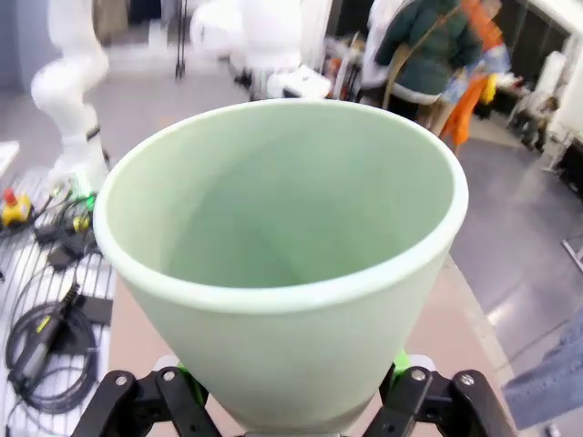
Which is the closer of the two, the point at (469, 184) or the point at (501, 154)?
the point at (469, 184)
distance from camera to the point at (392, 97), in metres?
1.83 m
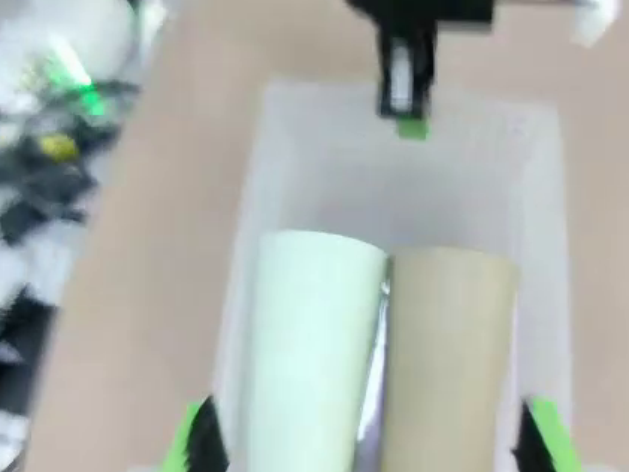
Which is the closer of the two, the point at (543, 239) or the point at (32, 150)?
the point at (543, 239)
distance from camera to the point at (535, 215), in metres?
0.44 m
